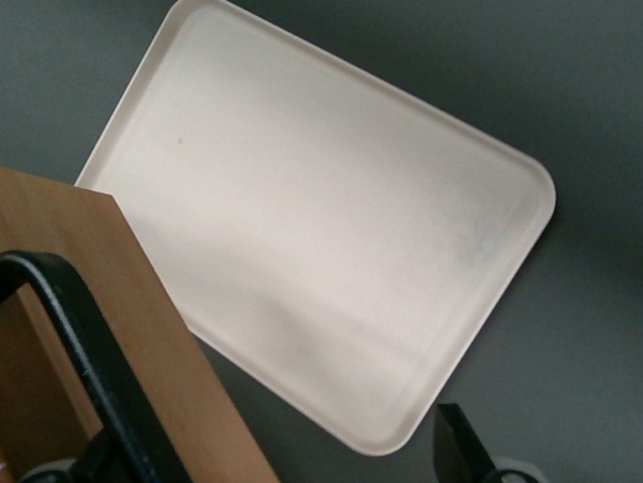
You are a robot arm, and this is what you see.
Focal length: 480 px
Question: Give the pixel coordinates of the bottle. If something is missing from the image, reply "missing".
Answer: missing

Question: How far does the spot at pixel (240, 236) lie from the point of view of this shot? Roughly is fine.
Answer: around 429mm

